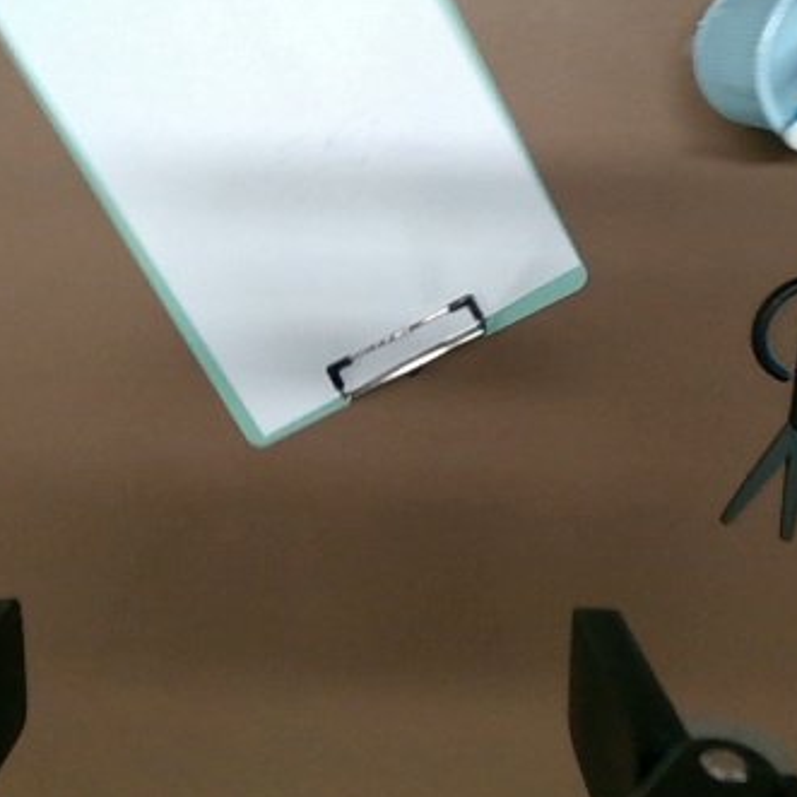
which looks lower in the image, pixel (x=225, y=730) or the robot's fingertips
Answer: pixel (x=225, y=730)
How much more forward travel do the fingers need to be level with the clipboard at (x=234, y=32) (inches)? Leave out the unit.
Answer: 14.0
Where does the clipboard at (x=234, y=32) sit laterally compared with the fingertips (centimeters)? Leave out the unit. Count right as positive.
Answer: -5.7
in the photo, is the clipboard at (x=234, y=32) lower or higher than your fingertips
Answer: higher
